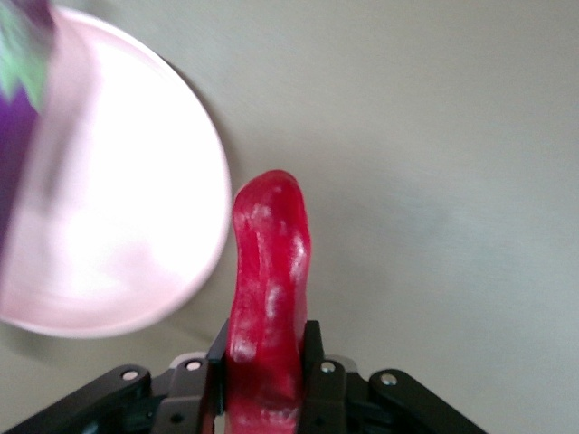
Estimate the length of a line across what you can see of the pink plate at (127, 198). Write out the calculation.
Physical span ≈ 18.7 cm
Edges: (79, 337), (156, 55)
Span in pixels = √((156 − 79)² + (337 − 55)²) = 292 px
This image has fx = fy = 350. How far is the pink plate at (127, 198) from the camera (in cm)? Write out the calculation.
Distance = focal length × physical span / span in pixels = 350 × 18.7 / 292 = 22.4 cm
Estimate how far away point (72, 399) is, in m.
0.098
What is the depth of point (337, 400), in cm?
9.4
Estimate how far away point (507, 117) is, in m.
0.243
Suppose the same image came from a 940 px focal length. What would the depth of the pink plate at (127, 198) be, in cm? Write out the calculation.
Distance = focal length × physical span / span in pixels = 940 × 18.7 / 292 = 60.2 cm
